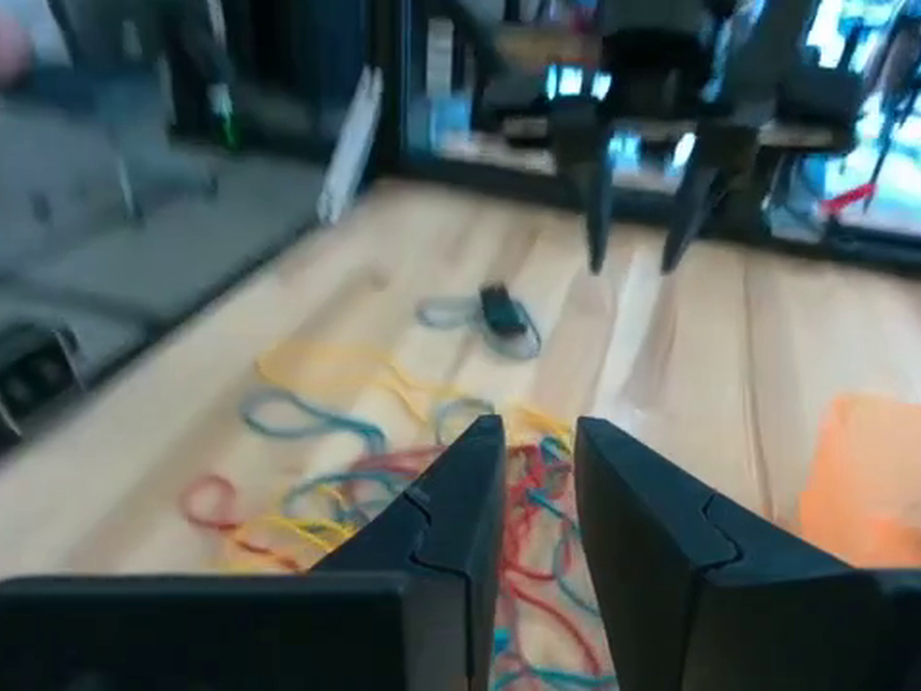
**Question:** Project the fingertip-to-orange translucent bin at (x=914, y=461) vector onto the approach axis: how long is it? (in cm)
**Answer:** 17.1

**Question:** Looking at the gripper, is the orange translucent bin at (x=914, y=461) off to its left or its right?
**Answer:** right

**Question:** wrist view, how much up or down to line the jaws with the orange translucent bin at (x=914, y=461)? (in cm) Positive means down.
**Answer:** +10.7

